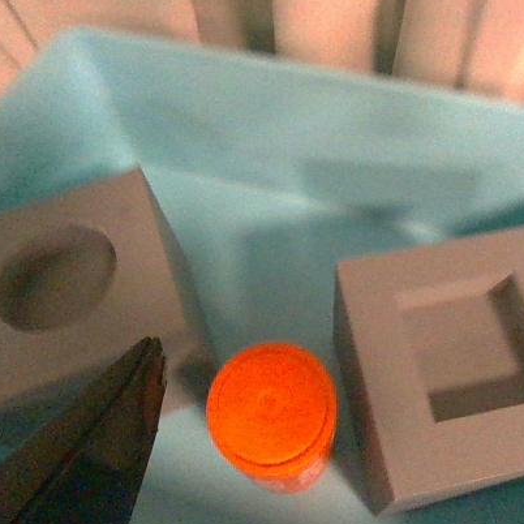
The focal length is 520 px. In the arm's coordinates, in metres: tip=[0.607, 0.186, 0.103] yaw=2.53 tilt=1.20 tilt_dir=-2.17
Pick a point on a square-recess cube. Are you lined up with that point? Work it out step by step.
Square-recess cube: pixel (468, 355)
Spot straight below the gripper: (337, 510)
Gap right in the picture ≈ 0.049 m
Gap up in the picture ≈ 0.039 m
Picture right, in the arm's axes = (cos(yaw), sin(yaw)) = (cos(2.53), sin(2.53)) = (-0.819, 0.574)
Picture up, in the arm's axes = (-sin(yaw), cos(yaw)) = (-0.574, -0.819)
Move = gap right · picture right + gap up · picture up = 0.049 · (-0.819, 0.574) + 0.039 · (-0.574, -0.819) = (-0.063, -0.004) m
Goal = tip + move = (0.607, 0.186) + (-0.063, -0.004) = (0.544, 0.182) m
Distance to move = √((-0.063)² + (-0.004)²) = 0.063 m
Lined up (within 0.02 m)? 0.063 ≥ 0.02, so no
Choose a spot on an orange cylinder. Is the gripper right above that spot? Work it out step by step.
Orange cylinder: pixel (271, 413)
Spot straight below the gripper: (337, 510)
Gap right in the picture ≈ -0.025 m
Gap up in the picture ≈ 0.016 m
Picture right, in the arm's axes = (cos(yaw), sin(yaw)) = (cos(2.53), sin(2.53)) = (-0.819, 0.574)
Picture up, in the arm's axes = (-sin(yaw), cos(yaw)) = (-0.574, -0.819)
Move = gap right · picture right + gap up · picture up = -0.025 · (-0.819, 0.574) + 0.016 · (-0.574, -0.819) = (0.011, -0.027) m
Goal = tip + move = (0.607, 0.186) + (0.011, -0.027) = (0.618, 0.159) m
Distance to move = √(0.011² + (-0.027)²) = 0.029 m
Lined up (within 0.02 m)? 0.029 ≥ 0.02, so no
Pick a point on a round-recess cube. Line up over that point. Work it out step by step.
Round-recess cube: pixel (54, 291)
Spot straight below the gripper: (337, 510)
Gap right in the picture ≈ -0.121 m
Gap up in the picture ≈ 0.069 m
Picture right, in the arm's axes = (cos(yaw), sin(yaw)) = (cos(2.53), sin(2.53)) = (-0.819, 0.574)
Picture up, in the arm's axes = (-sin(yaw), cos(yaw)) = (-0.574, -0.819)
Move = gap right · picture right + gap up · picture up = -0.121 · (-0.819, 0.574) + 0.069 · (-0.574, -0.819) = (0.059, -0.126) m
Goal = tip + move = (0.607, 0.186) + (0.059, -0.126) = (0.666, 0.060) m
Distance to move = √(0.059² + (-0.126)²) = 0.139 m
Already lined up (within 0.02 m)? 0.139 ≥ 0.02, so no
